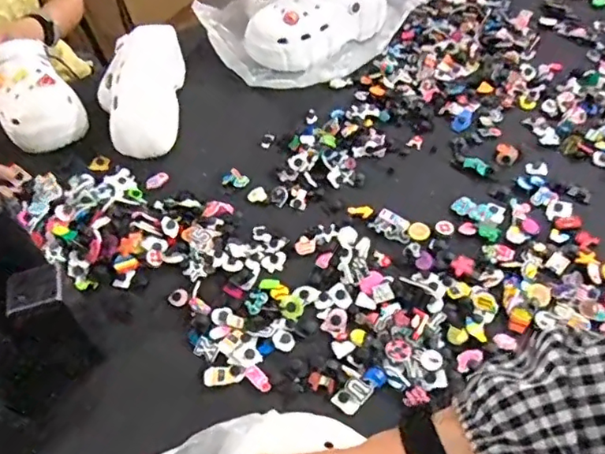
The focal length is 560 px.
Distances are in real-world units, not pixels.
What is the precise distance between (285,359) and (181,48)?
21.84 inches

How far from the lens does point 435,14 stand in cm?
96.3

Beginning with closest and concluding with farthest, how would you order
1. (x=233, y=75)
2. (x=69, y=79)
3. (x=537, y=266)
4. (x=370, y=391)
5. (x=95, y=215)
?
1. (x=370, y=391)
2. (x=537, y=266)
3. (x=95, y=215)
4. (x=233, y=75)
5. (x=69, y=79)

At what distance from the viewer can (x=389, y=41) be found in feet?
3.08

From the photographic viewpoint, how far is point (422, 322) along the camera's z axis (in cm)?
59.6

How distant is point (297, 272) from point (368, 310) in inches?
3.86

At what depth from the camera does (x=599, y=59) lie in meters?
0.89

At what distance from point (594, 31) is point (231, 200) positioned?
0.68 meters

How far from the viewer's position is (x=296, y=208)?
0.73m

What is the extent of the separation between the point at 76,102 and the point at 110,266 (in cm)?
27.6

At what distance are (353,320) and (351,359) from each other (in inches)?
1.88

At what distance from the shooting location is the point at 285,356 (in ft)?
1.96

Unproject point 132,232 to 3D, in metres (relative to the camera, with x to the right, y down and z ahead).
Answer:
(-0.213, 0.008, 0.695)

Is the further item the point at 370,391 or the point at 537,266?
the point at 537,266

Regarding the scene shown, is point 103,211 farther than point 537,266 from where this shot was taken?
Yes

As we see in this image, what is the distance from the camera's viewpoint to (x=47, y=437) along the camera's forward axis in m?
0.53

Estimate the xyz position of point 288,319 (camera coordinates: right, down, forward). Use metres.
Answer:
(-0.016, 0.103, 0.622)

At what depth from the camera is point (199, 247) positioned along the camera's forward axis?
68.7 centimetres

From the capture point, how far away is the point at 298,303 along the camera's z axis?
0.63 m

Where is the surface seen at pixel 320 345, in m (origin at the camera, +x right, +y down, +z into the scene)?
(0.019, 0.127, 0.599)

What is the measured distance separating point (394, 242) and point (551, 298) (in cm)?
18.3

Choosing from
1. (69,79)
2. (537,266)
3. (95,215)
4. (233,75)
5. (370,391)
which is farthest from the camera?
(69,79)

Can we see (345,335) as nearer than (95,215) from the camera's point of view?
Yes
